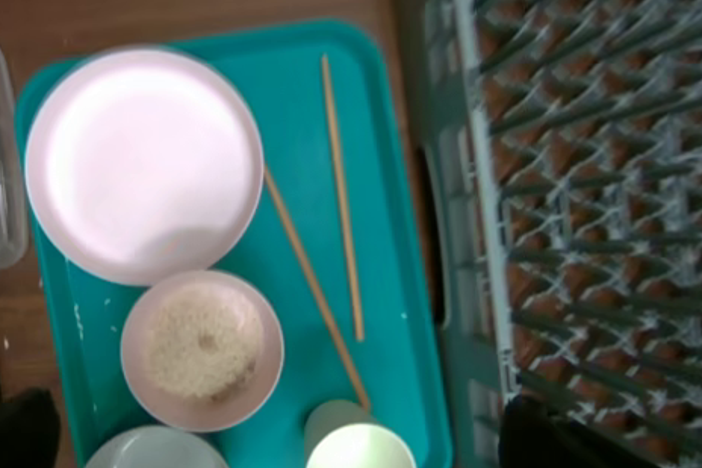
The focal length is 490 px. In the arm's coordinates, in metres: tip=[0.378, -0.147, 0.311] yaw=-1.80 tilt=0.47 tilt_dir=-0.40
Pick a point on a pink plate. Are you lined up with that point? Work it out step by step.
Pink plate: at (144, 161)
Spot straight below the gripper: (248, 289)
Error right in the picture ≈ -0.085 m
Error up in the picture ≈ 0.101 m
Picture right, in the arm's axes = (cos(yaw), sin(yaw)) = (cos(-1.80), sin(-1.80)) = (-0.227, -0.974)
Picture up, in the arm's axes = (-sin(yaw), cos(yaw)) = (0.974, -0.227)
Move = error right * picture right + error up * picture up = -0.085 * (-0.227, -0.974) + 0.101 * (0.974, -0.227) = (0.118, 0.060) m
Goal = tip + move = (0.378, -0.147) + (0.118, 0.060) = (0.496, -0.087) m
Distance to move = sqrt(0.118^2 + 0.060^2) = 0.132 m
Lined up (within 0.02 m)? 0.132 >= 0.02, so no
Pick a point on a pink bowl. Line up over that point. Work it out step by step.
Pink bowl: at (194, 415)
Spot straight below the gripper: (248, 289)
Error right in the picture ≈ -0.041 m
Error up in the picture ≈ -0.098 m
Picture right, in the arm's axes = (cos(yaw), sin(yaw)) = (cos(-1.80), sin(-1.80)) = (-0.227, -0.974)
Picture up, in the arm's axes = (-sin(yaw), cos(yaw)) = (0.974, -0.227)
Move = error right * picture right + error up * picture up = -0.041 * (-0.227, -0.974) + (-0.098) * (0.974, -0.227) = (-0.086, 0.062) m
Goal = tip + move = (0.378, -0.147) + (-0.086, 0.062) = (0.292, -0.085) m
Distance to move = sqrt((-0.086)^2 + 0.062^2) = 0.106 m
Lined up before moving (within 0.02 m)? 0.106 >= 0.02, so no
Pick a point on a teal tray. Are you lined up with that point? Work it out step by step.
Teal tray: at (268, 58)
Spot straight below the gripper: (248, 289)
Error right in the picture ≈ 0.015 m
Error up in the picture ≈ 0.190 m
Picture right, in the arm's axes = (cos(yaw), sin(yaw)) = (cos(-1.80), sin(-1.80)) = (-0.227, -0.974)
Picture up, in the arm's axes = (-sin(yaw), cos(yaw)) = (0.974, -0.227)
Move = error right * picture right + error up * picture up = 0.015 * (-0.227, -0.974) + 0.190 * (0.974, -0.227) = (0.182, -0.058) m
Goal = tip + move = (0.378, -0.147) + (0.182, -0.058) = (0.560, -0.205) m
Distance to move = sqrt(0.182^2 + (-0.058)^2) = 0.191 m
Lined up (within 0.02 m)? 0.191 >= 0.02, so no
